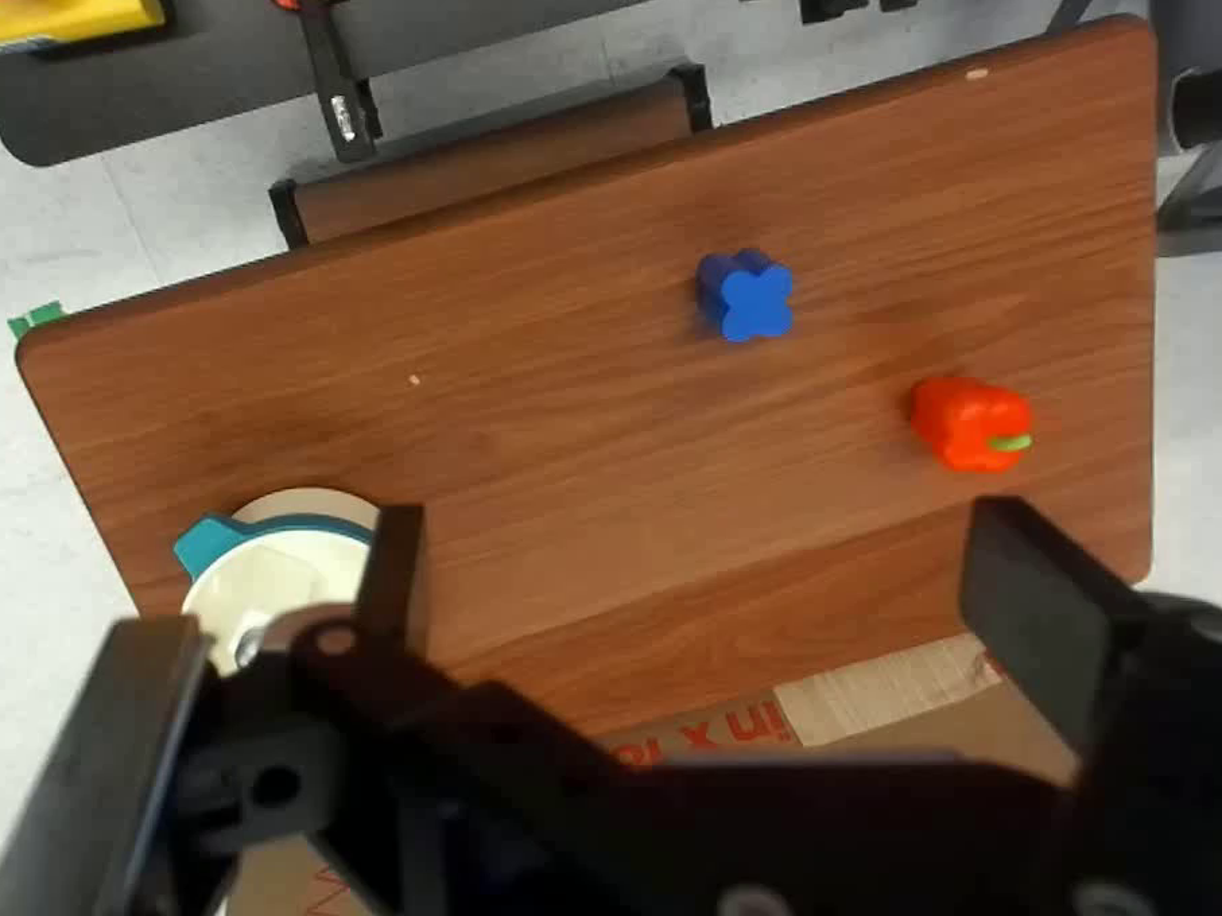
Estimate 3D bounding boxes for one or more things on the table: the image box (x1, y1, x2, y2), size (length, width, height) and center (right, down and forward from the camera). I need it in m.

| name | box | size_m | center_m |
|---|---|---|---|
| blue flower-shaped block | [698, 249, 792, 342] | [0.038, 0.035, 0.048] | [0.065, -0.086, 0.508] |

